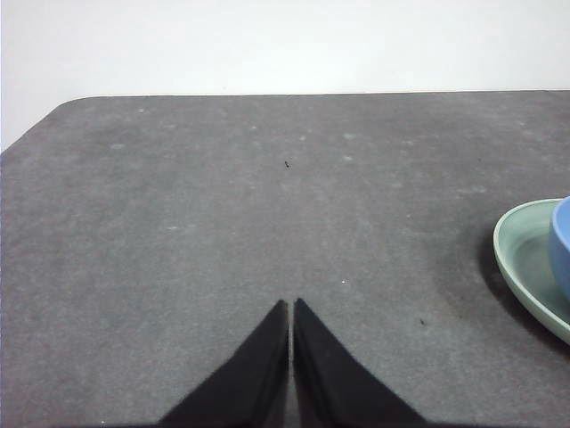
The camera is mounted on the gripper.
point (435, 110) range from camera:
64 cm
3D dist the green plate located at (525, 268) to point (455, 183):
15 cm
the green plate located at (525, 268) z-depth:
32 cm
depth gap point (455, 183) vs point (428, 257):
11 cm
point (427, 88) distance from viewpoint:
71 cm
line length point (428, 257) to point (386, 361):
11 cm
